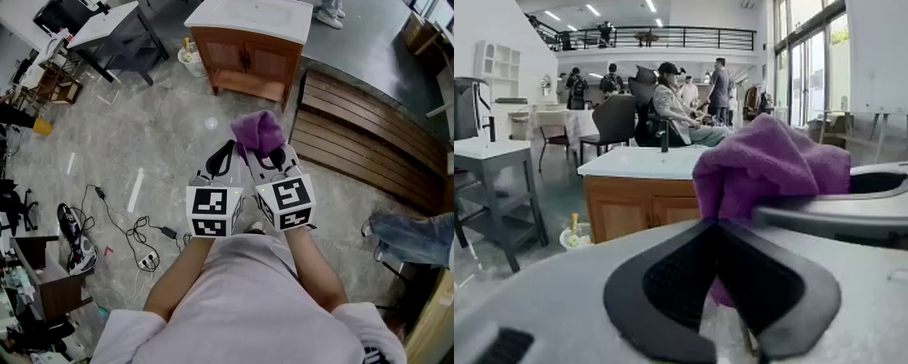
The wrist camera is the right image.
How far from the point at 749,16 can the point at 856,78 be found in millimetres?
5155

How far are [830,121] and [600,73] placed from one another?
6941 millimetres

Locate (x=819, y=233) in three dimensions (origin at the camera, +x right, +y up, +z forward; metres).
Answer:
(0.059, -0.026, 0.076)

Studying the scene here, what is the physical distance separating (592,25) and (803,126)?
25.296 feet

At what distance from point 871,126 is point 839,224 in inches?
109.18

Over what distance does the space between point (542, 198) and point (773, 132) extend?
189.3 cm

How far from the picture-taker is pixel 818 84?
9.777 ft

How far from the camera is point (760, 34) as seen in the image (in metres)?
4.627

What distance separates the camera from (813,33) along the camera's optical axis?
267.5cm

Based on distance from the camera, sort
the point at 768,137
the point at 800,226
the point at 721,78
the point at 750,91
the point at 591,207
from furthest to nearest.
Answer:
1. the point at 750,91
2. the point at 721,78
3. the point at 591,207
4. the point at 768,137
5. the point at 800,226

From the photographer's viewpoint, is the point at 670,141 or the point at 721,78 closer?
the point at 670,141

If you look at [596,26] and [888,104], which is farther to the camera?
[596,26]

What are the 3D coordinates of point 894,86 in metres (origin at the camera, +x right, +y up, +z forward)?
(2.316, 0.868, 1.174)

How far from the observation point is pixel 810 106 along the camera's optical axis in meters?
3.411

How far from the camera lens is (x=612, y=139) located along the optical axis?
1.686 m

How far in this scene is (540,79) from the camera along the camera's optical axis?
3.991m

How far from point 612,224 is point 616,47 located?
22.608 ft

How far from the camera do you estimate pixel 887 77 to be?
123.3 cm

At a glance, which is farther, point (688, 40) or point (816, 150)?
point (688, 40)

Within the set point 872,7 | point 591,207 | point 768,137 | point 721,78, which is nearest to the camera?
point 768,137

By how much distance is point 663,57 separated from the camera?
216.51 inches

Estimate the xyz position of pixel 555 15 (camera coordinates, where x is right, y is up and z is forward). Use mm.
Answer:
(-4904, 5458, 4850)

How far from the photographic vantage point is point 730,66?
5.571 meters
